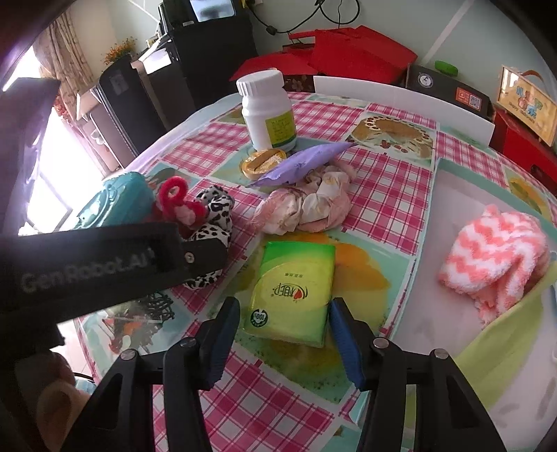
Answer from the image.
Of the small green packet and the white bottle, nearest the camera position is the small green packet.
